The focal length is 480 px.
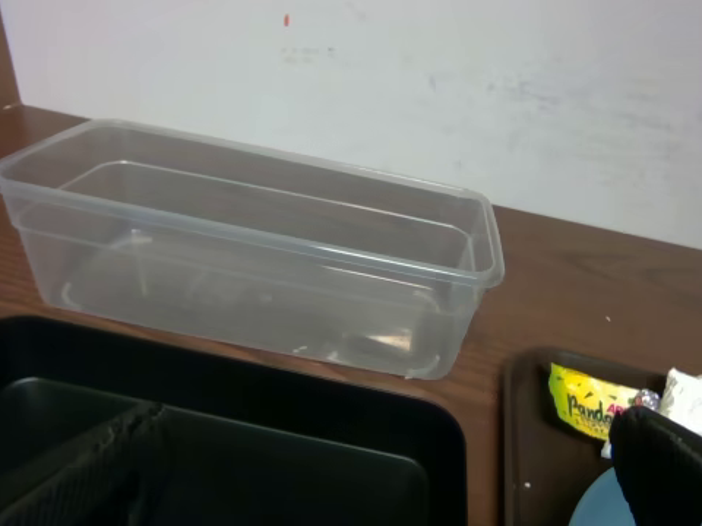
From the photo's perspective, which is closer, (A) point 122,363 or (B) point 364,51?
(A) point 122,363

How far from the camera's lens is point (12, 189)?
28.7cm

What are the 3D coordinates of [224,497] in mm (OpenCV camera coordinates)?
(-63, 118, 244)

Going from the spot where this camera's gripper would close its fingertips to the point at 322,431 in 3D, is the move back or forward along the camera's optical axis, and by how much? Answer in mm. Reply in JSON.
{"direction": "forward", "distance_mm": 182}

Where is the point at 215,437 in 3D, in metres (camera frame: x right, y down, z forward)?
(-0.075, 0.098, 0.272)

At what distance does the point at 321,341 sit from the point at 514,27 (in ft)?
1.320

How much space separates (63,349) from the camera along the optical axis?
28.2 cm

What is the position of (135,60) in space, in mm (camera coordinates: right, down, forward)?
(-259, -245, 595)

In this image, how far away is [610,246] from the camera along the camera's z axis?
0.546 m

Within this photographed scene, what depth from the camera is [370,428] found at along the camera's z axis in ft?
0.885

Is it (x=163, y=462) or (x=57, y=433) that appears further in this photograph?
(x=57, y=433)

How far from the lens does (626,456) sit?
0.280 feet

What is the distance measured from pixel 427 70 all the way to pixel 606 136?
22.3 cm

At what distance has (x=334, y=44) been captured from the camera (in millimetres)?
541

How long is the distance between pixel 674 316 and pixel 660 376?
13.3 centimetres

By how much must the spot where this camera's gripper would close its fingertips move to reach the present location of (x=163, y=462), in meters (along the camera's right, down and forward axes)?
(-0.046, 0.007, 0.007)

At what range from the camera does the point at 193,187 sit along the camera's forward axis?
41.6cm

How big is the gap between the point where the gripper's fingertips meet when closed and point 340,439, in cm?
19.5

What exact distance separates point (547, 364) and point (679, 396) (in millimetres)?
88

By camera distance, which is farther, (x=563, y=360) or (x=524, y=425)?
(x=563, y=360)

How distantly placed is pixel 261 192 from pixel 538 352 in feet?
0.856

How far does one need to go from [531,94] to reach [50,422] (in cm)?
52.9

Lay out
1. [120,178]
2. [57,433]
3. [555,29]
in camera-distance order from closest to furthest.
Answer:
1. [57,433]
2. [120,178]
3. [555,29]

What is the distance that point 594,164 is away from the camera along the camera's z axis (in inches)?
21.66

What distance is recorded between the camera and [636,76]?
49.5 cm

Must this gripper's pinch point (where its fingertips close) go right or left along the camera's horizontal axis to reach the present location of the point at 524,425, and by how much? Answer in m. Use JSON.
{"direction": "right", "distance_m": 0.106}

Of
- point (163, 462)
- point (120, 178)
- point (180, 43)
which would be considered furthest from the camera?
point (180, 43)
